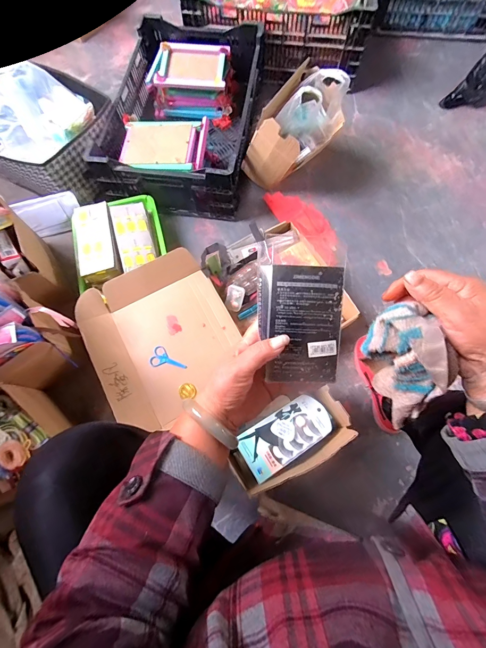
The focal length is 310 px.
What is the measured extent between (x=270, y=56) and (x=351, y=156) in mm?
450

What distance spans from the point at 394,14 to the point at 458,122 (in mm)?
531

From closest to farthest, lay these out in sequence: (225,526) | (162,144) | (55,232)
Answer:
(225,526) < (162,144) < (55,232)

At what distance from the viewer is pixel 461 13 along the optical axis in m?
1.175

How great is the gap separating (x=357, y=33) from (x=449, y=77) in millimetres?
481

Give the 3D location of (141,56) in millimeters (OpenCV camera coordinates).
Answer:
(-332, -872, 995)

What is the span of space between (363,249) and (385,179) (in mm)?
294

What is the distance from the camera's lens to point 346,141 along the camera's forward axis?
3.440ft

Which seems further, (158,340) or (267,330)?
(158,340)

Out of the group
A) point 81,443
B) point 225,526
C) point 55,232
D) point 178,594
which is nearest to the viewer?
point 178,594

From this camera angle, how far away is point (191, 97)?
1025 millimetres

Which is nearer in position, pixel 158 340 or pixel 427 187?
pixel 158 340

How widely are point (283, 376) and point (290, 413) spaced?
329mm

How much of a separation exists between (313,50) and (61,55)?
1.001 m

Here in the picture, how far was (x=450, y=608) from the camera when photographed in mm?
200

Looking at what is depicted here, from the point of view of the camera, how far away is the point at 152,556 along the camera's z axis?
0.827ft

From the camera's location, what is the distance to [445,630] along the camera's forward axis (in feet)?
0.607

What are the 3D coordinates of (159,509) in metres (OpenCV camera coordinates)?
(-0.074, 0.164, 0.270)

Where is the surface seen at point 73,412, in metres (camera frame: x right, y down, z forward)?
(-0.436, 0.228, 0.787)

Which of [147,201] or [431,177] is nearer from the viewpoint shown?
[147,201]

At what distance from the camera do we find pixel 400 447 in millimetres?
729

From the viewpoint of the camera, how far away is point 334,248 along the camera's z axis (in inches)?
35.84

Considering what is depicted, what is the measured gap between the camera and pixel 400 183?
1.001 metres
